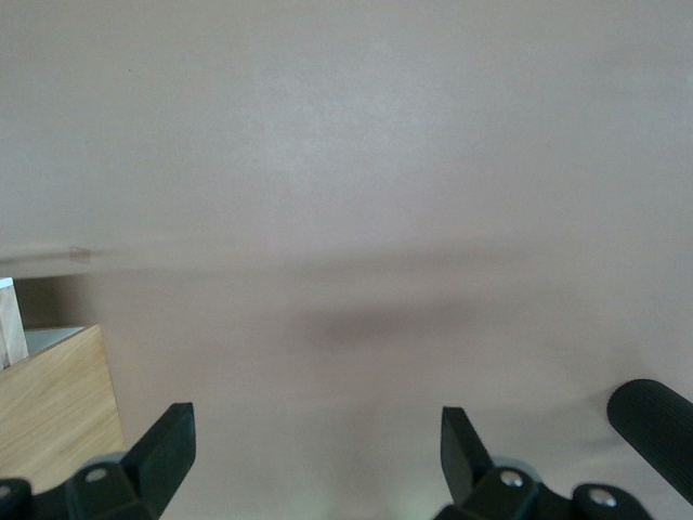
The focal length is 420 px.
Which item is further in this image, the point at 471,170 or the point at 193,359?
the point at 193,359

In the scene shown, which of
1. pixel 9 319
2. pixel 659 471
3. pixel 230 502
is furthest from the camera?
pixel 230 502

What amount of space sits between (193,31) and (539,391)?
2.243 feet

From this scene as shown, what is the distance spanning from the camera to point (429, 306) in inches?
23.20

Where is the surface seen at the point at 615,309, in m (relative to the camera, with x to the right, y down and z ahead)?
(0.374, 0.067, 0.584)

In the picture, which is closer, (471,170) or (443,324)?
(471,170)

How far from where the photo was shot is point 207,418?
63.2 centimetres

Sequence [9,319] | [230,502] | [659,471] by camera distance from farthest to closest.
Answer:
[230,502]
[659,471]
[9,319]

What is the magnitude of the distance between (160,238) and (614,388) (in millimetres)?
686

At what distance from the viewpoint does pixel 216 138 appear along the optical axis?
0.552m

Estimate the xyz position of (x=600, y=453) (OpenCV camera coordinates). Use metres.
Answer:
(0.380, 0.290, 0.627)

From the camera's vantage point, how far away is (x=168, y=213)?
574 mm

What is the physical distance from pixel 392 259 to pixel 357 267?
4.9 cm

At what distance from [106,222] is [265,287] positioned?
0.781 ft

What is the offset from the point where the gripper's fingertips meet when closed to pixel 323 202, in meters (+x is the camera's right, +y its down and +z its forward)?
(-0.024, -0.140, 0.401)

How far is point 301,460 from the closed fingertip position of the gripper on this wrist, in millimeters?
542

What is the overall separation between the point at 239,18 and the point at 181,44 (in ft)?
0.270

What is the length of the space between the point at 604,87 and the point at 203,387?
686 millimetres

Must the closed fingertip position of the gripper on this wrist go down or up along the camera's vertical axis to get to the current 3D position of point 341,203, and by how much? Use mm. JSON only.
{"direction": "up", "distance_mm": 138}

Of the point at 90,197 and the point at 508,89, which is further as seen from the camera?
the point at 90,197

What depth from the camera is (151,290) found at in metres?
0.596

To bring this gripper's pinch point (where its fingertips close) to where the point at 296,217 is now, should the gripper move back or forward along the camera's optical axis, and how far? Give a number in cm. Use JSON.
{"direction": "forward", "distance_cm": 40.6}

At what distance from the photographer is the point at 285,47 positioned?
20.80 inches

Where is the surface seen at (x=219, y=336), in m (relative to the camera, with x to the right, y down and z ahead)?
(-0.188, 0.108, 0.606)

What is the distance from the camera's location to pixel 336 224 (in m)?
0.571

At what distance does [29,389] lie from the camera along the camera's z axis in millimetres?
476

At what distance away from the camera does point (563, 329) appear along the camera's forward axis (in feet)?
1.940
